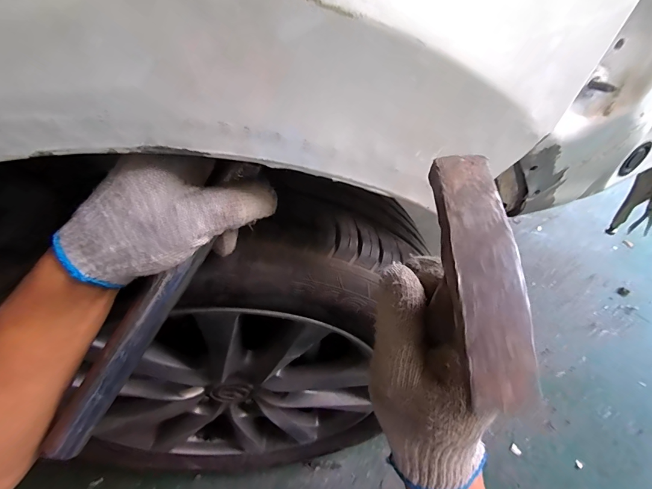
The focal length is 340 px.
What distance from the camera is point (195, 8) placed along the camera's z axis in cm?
14.1

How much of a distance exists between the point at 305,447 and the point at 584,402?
1.862 feet

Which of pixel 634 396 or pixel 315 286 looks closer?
pixel 315 286

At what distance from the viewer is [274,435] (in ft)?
2.015

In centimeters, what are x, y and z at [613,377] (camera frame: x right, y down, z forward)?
(60.7, 28.0, 70.8)

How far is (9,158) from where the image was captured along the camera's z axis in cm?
17.5

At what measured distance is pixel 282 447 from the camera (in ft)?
2.027

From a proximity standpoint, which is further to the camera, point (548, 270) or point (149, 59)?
point (548, 270)

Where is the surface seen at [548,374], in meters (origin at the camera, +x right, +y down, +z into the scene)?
(0.479, 0.279, 0.722)

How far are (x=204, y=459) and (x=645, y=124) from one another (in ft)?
2.535

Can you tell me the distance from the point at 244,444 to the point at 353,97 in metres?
0.643

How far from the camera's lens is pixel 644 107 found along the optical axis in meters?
0.234

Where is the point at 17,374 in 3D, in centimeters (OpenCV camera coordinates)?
(-20.2, 8.5, 22.0)

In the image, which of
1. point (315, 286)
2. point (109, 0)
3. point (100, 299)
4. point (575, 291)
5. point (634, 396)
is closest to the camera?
point (109, 0)

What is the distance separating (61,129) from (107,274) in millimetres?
84

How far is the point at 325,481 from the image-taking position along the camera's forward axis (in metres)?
0.655

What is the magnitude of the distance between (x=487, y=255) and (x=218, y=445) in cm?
65.7

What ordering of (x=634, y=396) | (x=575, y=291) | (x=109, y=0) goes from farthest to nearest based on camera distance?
(x=575, y=291), (x=634, y=396), (x=109, y=0)

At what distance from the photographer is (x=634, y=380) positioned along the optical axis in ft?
2.287

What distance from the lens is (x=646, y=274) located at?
87.4 centimetres

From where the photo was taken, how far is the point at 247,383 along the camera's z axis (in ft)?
1.538

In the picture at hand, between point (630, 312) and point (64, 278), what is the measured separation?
1072 millimetres

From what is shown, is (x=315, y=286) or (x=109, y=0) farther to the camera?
(x=315, y=286)
